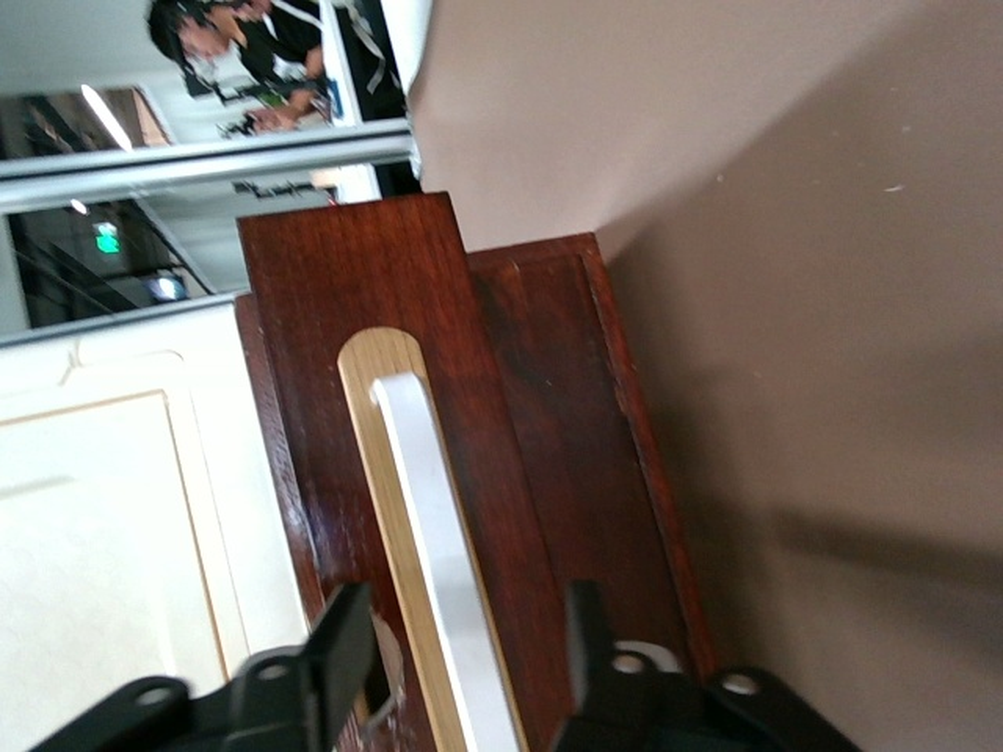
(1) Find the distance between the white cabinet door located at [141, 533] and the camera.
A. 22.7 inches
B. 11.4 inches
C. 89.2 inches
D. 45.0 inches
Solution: B
